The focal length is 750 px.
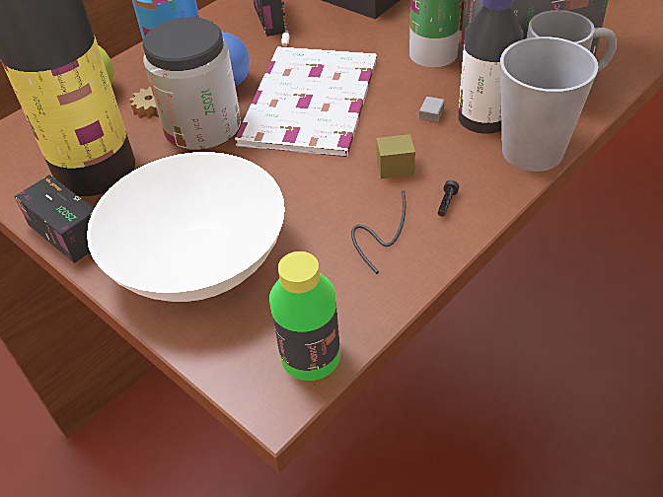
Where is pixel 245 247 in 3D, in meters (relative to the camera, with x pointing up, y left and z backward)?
(0.001, 0.083, -0.721)

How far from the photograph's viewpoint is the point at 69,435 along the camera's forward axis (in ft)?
5.241

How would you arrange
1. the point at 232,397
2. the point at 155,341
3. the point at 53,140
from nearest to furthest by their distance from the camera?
the point at 232,397, the point at 155,341, the point at 53,140

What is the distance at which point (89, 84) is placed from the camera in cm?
71.1

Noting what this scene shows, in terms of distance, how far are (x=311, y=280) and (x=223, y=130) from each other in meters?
0.328

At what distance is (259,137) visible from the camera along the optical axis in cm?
82.7

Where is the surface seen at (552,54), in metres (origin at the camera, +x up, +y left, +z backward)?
(0.196, -0.223, -0.755)

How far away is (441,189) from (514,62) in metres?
0.147

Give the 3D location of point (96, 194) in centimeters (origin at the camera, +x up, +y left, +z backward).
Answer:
(5.7, 24.9, -79.2)

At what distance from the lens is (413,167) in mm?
777

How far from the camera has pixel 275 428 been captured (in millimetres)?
594

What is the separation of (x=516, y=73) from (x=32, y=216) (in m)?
0.505

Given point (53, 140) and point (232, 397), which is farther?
point (53, 140)

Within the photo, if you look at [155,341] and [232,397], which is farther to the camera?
[155,341]

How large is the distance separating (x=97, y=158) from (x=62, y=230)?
0.098 meters

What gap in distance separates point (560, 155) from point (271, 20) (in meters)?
0.420

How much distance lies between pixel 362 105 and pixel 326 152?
0.091 m

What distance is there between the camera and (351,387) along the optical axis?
0.625 meters

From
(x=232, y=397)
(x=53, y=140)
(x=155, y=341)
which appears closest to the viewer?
(x=232, y=397)

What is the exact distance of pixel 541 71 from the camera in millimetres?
770

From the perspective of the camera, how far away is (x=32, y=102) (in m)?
0.706

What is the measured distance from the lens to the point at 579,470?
1.482m
